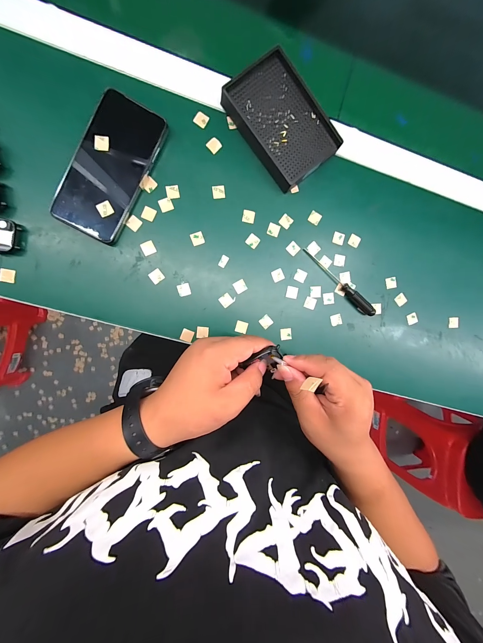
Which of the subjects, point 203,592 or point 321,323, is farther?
point 321,323

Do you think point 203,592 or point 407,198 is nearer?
point 203,592

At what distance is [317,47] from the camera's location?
31.9cm

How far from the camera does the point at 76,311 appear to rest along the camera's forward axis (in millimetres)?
298

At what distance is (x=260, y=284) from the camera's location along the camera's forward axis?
0.323 m

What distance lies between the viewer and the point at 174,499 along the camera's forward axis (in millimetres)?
188

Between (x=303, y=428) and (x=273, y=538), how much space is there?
9.2cm

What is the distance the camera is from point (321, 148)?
1.009ft

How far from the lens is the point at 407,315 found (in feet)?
1.165

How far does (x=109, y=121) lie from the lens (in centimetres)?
27.6

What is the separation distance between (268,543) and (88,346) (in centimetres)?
103.0

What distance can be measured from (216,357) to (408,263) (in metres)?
0.316

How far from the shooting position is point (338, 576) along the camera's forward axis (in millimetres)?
176

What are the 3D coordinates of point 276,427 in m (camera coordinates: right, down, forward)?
(0.045, 0.137, 0.310)

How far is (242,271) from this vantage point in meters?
0.320

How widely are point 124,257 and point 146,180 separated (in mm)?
98

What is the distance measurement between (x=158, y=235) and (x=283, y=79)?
0.806 feet

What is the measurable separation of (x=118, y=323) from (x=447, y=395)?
500 millimetres

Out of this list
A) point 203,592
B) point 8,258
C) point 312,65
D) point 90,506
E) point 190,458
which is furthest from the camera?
point 312,65

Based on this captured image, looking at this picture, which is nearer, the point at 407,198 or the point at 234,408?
the point at 234,408

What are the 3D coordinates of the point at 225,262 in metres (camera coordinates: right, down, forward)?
(-0.021, -0.079, 0.317)

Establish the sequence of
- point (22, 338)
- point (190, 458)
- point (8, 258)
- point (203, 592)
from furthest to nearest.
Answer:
1. point (22, 338)
2. point (8, 258)
3. point (190, 458)
4. point (203, 592)

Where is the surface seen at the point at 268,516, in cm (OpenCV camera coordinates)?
(2.4, 16.7, 20.4)
